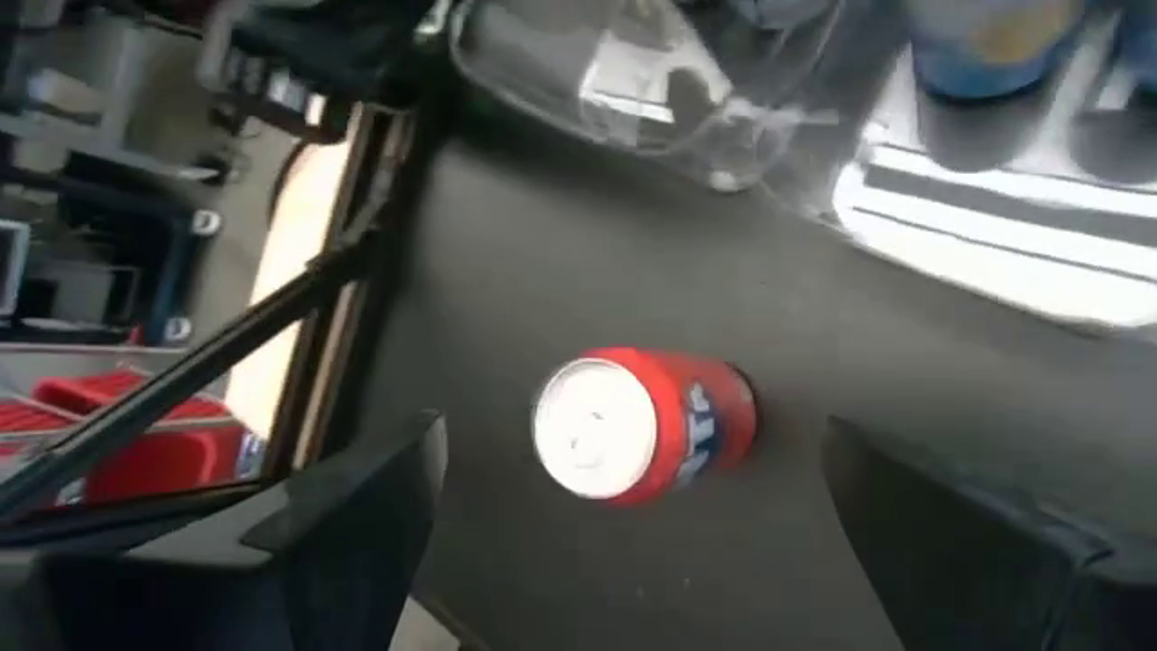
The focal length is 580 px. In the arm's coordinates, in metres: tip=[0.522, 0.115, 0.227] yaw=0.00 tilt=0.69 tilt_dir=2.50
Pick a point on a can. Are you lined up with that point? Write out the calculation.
Can: pixel (644, 425)
Where the gripper would land if lowered straight down: (848, 377)
Error right in the picture ≈ -0.052 m
Error up in the picture ≈ -0.015 m
Picture right, in the arm's axes = (cos(yaw), sin(yaw)) = (cos(0.00), sin(0.00)) = (1.000, 0.000)
Picture up, in the arm's axes = (-sin(yaw), cos(yaw)) = (0.000, 1.000)
Move = error right * picture right + error up * picture up = -0.052 * (1.000, 0.000) + (-0.015) * (0.000, 1.000) = (-0.052, -0.015) m
Target = tip + move = (0.522, 0.115) + (-0.052, -0.015) = (0.470, 0.100) m
Distance to move = sqrt((-0.052)^2 + (-0.015)^2) = 0.054 m
Lined up (within 0.02 m)? 0.054 >= 0.02, so no
